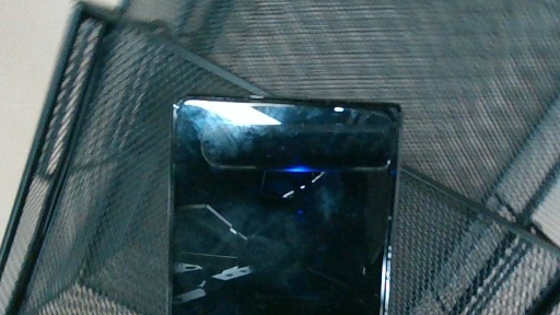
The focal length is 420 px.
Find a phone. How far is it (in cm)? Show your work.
Pixel: (282, 201)
Edges: (171, 271), (389, 278)
Size in pixels = √((389 - 171)² + (278 - 271)²) = 218 px
Real size ≈ 6.8 cm
Depth = focal length × real size / size in pixels = 420 × 6.8 / 218 = 13.1 cm
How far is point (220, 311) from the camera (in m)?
0.133
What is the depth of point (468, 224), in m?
0.324
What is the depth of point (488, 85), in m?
0.297
